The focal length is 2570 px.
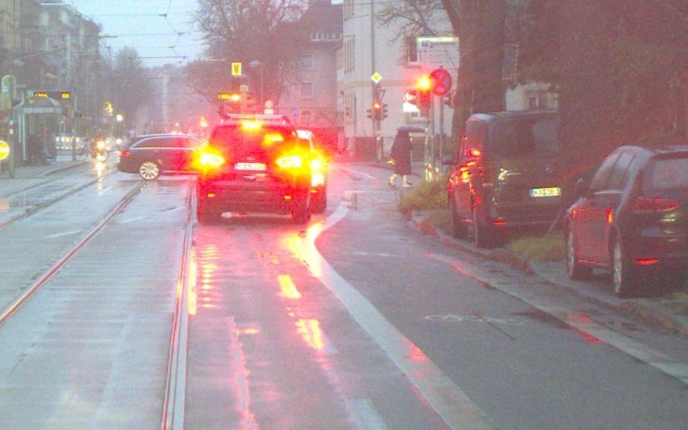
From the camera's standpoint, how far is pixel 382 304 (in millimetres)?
22531

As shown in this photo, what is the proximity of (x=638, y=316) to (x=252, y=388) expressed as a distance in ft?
24.9

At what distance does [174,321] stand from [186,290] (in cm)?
403

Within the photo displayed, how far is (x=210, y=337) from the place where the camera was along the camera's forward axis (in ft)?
61.3

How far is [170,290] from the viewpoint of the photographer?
24042mm

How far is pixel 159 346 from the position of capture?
1793cm

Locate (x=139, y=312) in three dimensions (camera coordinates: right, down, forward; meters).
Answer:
(-1.65, 0.78, 20.66)

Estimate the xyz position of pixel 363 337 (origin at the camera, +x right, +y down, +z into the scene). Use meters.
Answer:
(0.14, 0.88, 18.66)

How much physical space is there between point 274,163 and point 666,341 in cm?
2340

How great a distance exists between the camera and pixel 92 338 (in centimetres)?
1858

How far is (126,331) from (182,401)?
4.44 m

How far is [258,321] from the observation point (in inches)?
806

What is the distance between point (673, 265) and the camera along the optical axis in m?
23.9

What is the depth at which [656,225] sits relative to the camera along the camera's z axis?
24.3 metres

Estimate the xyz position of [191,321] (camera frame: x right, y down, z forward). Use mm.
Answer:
(-1186, 820, 20025)

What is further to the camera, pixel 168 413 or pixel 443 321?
pixel 443 321

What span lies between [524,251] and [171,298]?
1289 cm

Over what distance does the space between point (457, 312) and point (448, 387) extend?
6.38 metres

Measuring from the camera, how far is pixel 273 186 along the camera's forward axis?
140 feet
